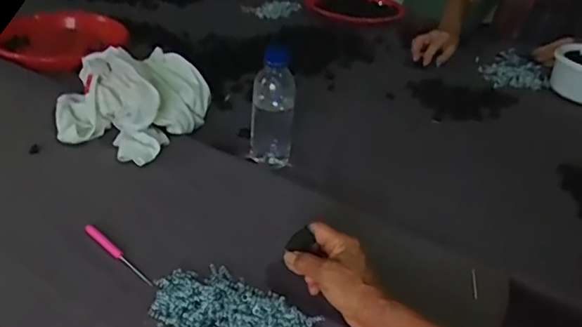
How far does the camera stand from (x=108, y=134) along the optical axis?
0.816 m

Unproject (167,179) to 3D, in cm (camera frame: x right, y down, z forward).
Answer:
(-16.2, 2.1, 71.9)

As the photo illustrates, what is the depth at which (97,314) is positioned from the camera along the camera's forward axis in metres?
0.521

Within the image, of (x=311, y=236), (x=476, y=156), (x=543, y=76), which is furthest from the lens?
(x=543, y=76)

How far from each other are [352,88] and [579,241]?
1.804 ft

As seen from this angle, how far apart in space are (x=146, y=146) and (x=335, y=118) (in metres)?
0.476

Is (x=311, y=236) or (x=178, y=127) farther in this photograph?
(x=178, y=127)

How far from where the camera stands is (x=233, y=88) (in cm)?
108.5

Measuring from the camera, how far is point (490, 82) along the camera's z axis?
47.15 inches

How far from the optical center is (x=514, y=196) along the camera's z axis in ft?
2.363

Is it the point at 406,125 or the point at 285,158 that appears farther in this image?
the point at 406,125

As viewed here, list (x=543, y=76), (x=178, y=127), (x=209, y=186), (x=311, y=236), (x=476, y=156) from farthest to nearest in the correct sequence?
(x=543, y=76)
(x=476, y=156)
(x=178, y=127)
(x=209, y=186)
(x=311, y=236)

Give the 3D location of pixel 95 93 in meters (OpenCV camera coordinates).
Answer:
(-0.290, -0.104, 0.812)

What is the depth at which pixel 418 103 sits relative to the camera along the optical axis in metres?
1.046

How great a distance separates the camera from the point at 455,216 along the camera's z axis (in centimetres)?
74.9

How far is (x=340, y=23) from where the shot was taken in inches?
46.60

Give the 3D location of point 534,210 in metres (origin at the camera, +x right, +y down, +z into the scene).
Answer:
(0.321, 0.062, 0.720)

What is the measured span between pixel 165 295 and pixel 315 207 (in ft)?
0.741

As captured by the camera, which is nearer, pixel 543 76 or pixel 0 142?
pixel 0 142

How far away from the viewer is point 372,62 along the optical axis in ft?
3.884

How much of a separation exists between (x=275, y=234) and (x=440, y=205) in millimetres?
259

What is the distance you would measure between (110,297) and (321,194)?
0.294 m

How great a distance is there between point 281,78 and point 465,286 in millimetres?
361
